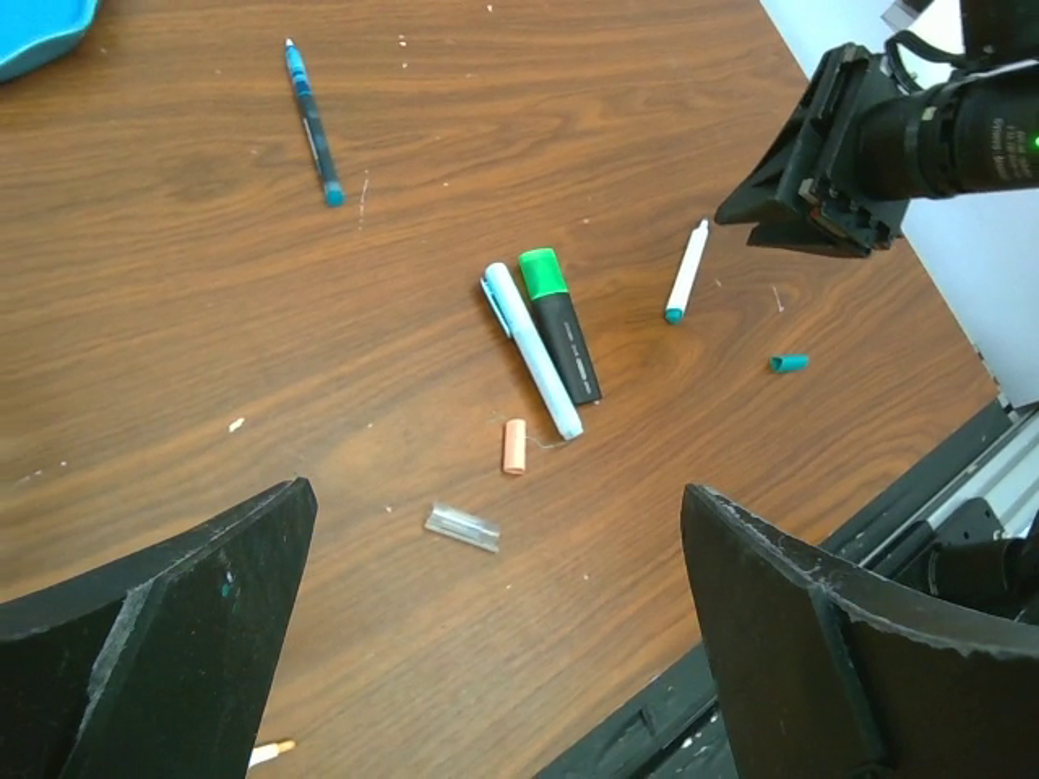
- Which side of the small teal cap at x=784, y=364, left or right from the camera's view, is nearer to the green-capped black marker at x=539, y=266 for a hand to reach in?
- Left.
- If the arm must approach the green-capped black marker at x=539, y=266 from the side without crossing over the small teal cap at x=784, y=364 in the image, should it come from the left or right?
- Left.
